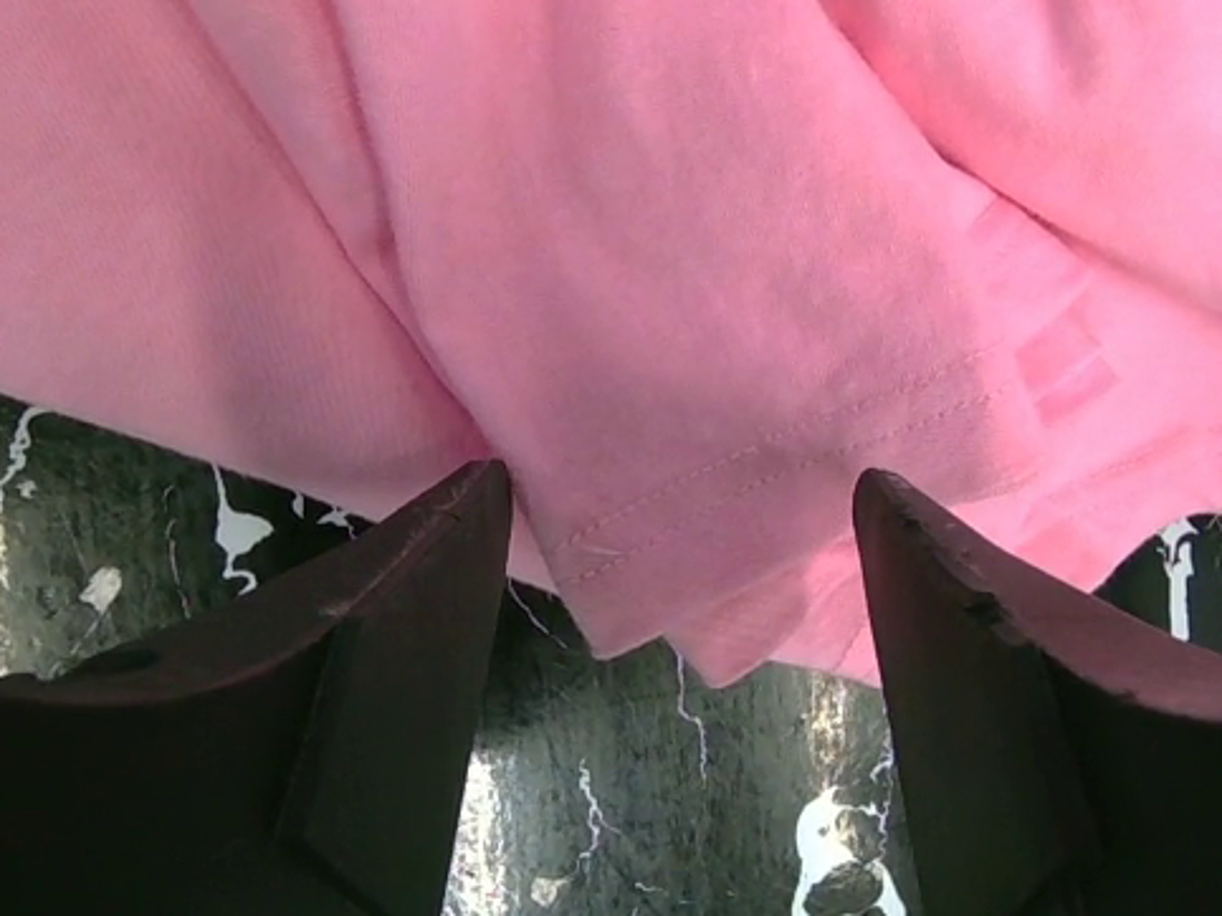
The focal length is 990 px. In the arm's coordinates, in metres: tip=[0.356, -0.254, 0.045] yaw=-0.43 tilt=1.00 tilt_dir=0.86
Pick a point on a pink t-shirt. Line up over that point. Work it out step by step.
Pink t-shirt: at (691, 264)
Where the gripper would land: (669, 499)
Offset right in the image ≈ -0.001 m
Offset up in the image ≈ 0.036 m
Image right, in the arm's axes = (cos(yaw), sin(yaw)) = (cos(-0.43), sin(-0.43)) = (0.909, -0.417)
Image up, in the arm's axes = (-sin(yaw), cos(yaw)) = (0.417, 0.909)
Move = offset right * image right + offset up * image up = -0.001 * (0.909, -0.417) + 0.036 * (0.417, 0.909) = (0.014, 0.033) m
Goal = tip + move = (0.356, -0.254) + (0.014, 0.033) = (0.370, -0.221) m
Distance to move = sqrt(0.014^2 + 0.033^2) = 0.036 m
Lined up already (within 0.02 m)? 0.036 >= 0.02, so no
